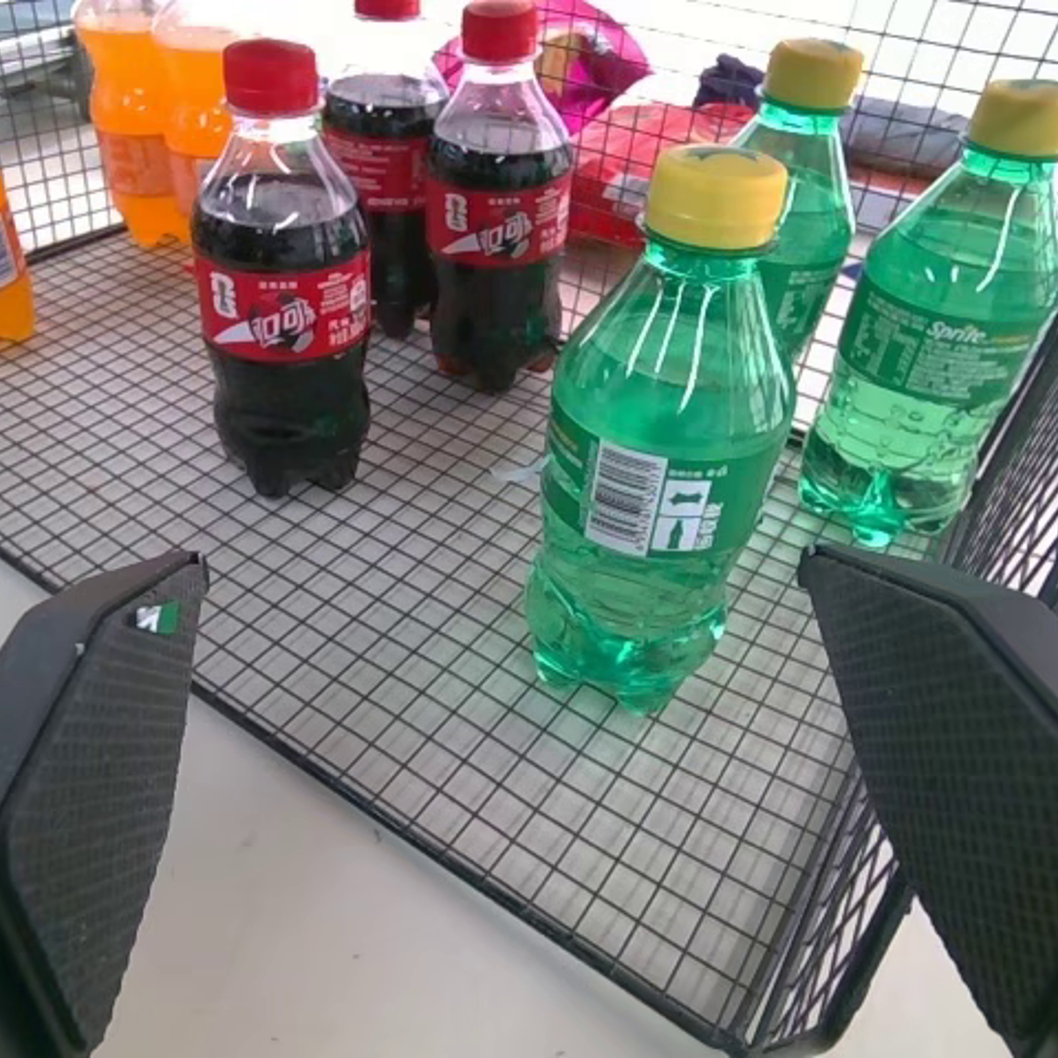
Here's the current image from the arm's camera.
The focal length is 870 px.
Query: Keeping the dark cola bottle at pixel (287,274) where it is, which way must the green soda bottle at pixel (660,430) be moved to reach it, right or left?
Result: left
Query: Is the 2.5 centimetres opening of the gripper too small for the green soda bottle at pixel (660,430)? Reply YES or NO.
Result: YES
